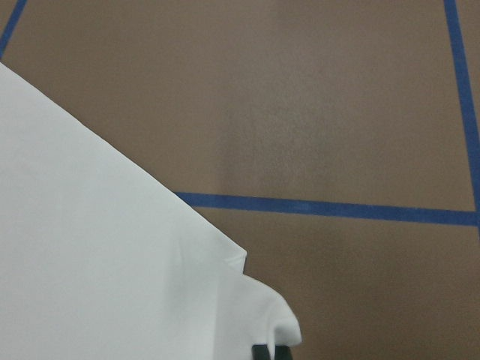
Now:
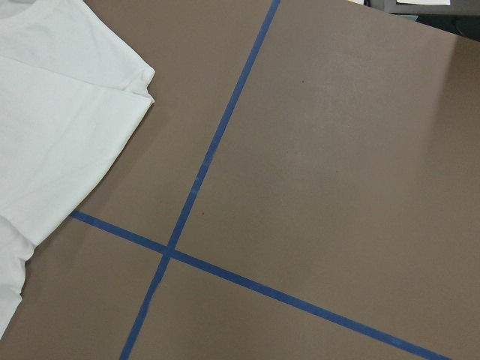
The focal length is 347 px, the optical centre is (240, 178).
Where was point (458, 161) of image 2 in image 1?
out of view
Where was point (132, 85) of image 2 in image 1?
out of view
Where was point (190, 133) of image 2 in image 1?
out of view
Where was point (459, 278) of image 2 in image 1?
[370, 96]
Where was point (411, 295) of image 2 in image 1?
[307, 135]
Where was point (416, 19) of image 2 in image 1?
out of view
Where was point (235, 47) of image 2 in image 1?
out of view
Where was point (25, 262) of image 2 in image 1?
out of view
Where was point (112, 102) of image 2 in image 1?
out of view
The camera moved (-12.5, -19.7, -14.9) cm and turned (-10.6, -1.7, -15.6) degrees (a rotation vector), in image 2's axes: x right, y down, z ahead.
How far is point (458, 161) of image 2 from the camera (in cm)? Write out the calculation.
Same point in image 1: out of view, so can't triangulate
Estimated depth ~ 43.0 cm
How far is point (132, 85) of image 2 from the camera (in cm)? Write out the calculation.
Same point in image 1: out of view, so can't triangulate
Estimated depth ~ 45.6 cm
